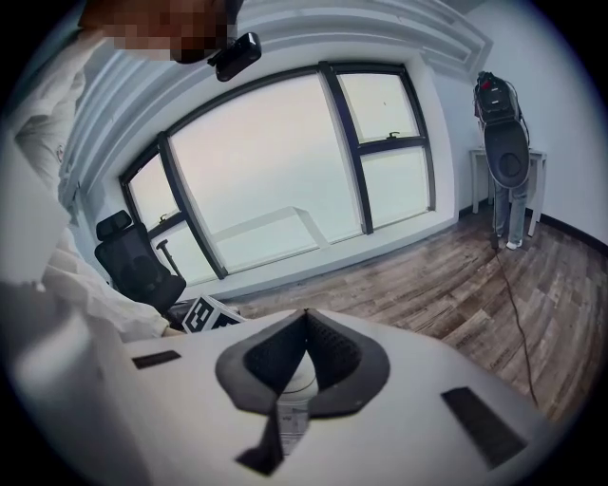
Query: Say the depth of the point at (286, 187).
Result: 126.7cm
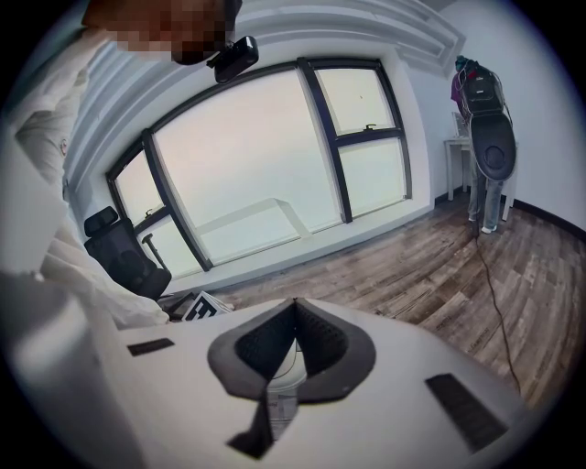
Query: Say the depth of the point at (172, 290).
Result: 122.5cm
